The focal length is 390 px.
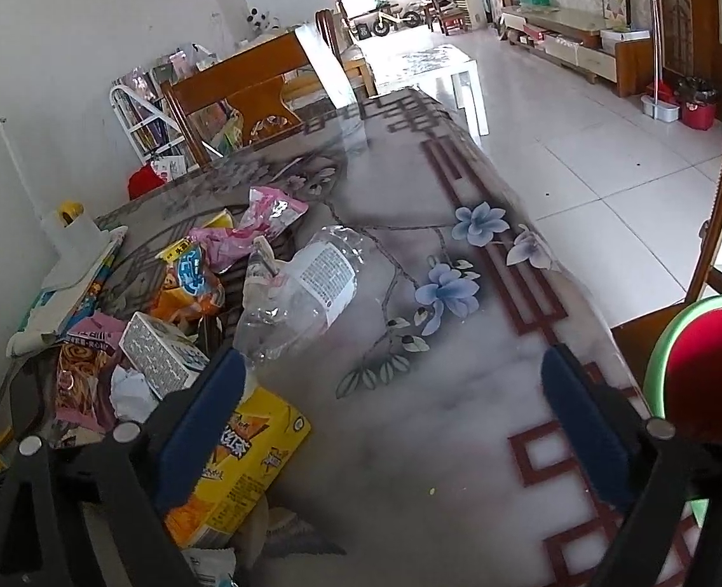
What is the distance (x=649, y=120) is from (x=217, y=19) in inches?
112.09

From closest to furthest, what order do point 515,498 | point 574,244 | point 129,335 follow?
point 515,498 < point 129,335 < point 574,244

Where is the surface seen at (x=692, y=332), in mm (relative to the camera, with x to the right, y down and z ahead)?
(318, 52, 279)

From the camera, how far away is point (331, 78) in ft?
2.323

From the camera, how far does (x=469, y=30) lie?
12.637ft

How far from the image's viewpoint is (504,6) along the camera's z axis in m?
3.205

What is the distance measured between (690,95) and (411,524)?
2.276 m

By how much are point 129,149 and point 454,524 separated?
4.451ft

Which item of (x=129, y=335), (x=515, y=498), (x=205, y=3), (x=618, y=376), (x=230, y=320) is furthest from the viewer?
(x=205, y=3)

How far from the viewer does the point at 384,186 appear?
46.6 cm

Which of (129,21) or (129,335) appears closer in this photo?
(129,335)

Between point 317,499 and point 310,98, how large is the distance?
6.892ft

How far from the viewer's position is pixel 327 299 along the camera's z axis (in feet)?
0.952

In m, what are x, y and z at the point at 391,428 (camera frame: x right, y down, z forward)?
(0.019, 0.092, 0.255)

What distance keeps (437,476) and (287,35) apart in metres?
0.806

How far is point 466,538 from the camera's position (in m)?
0.186

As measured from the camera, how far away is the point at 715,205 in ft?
1.331

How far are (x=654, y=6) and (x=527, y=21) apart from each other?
159.6cm

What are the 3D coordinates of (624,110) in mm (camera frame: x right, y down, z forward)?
(1504, -1003, 1681)

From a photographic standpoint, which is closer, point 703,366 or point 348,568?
point 348,568

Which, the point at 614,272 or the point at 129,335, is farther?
the point at 614,272

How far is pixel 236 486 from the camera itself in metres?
0.222

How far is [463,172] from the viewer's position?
0.430m
